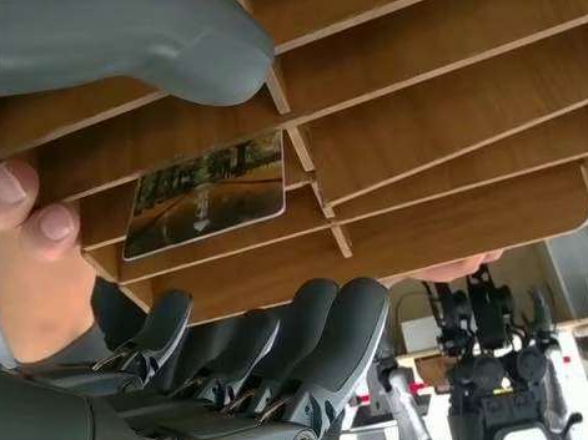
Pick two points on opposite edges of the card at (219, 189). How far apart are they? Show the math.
Real span ≈ 5.2 cm
Edges: (130, 218), (283, 170)
Apparent span = √((283 − 130)² + (218 − 170)²) = 160 px
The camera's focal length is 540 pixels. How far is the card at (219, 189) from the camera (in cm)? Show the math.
Distance from the camera = focal length × real span / apparent span = 540 × 5.2 / 160 = 17.6 cm
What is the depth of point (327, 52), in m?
0.17
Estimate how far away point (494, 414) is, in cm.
185.2
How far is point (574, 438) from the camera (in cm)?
202.5
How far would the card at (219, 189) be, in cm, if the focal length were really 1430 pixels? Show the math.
Distance from the camera = focal length × real span / apparent span = 1430 × 5.2 / 160 = 46.5 cm
